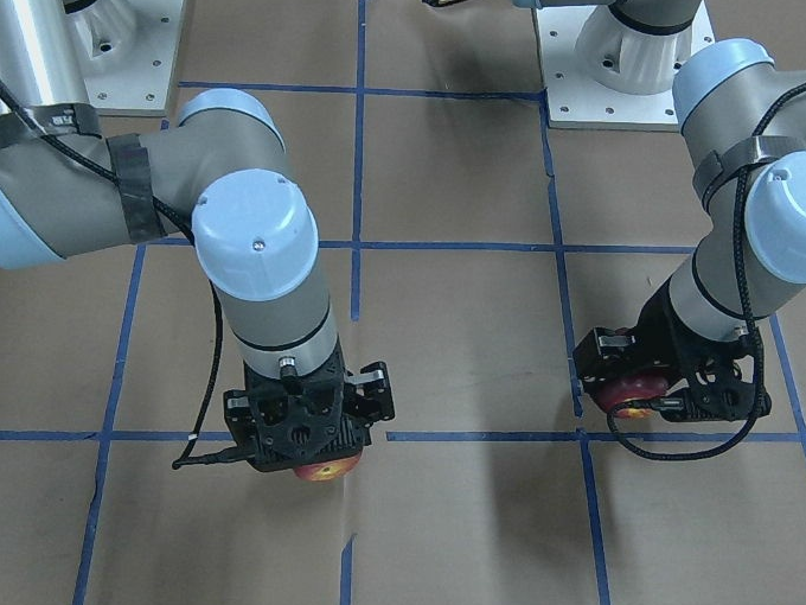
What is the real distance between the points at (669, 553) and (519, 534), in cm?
14.7
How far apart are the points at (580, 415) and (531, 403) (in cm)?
5.2
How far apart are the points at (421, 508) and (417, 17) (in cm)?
69.8
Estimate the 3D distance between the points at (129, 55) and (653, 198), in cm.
70.2
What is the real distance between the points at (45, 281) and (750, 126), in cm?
74.4
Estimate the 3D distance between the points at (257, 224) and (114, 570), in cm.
43.7
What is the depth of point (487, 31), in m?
1.158
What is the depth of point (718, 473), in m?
0.856
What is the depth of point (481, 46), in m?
1.135
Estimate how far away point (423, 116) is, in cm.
108.0
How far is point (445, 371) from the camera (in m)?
0.896
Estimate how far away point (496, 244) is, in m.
0.987
